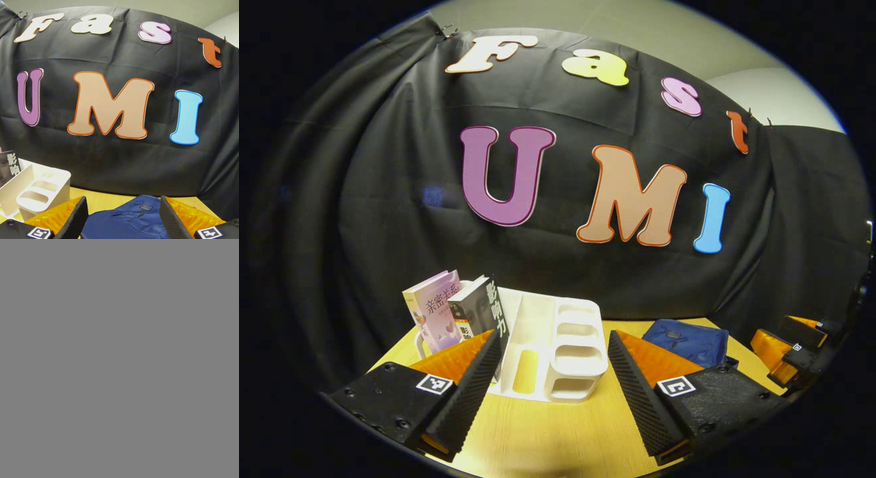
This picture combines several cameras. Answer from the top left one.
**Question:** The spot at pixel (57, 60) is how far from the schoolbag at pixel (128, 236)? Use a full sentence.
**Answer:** The segment joining the schoolbag at pixel (128, 236) and the spot at pixel (57, 60) has a length of 32.8 in.

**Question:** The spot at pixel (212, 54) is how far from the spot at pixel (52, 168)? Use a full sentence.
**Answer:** The segment joining the spot at pixel (52, 168) and the spot at pixel (212, 54) has a length of 42.7 in.

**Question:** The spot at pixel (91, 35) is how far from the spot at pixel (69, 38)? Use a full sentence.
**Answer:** The segment joining the spot at pixel (69, 38) and the spot at pixel (91, 35) has a length of 4.5 in.

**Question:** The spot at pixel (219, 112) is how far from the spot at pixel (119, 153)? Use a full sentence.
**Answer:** The segment joining the spot at pixel (119, 153) and the spot at pixel (219, 112) has a length of 24.3 in.

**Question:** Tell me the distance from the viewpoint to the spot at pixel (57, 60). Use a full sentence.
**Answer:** The z-distance from the camera to the spot at pixel (57, 60) is 23.2 in.

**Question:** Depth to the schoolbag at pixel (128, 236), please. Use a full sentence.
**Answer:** The image puts the schoolbag at pixel (128, 236) at a depth of 10.6 in.

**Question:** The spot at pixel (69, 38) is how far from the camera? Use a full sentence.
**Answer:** The camera is separated from the spot at pixel (69, 38) by 23.1 in.

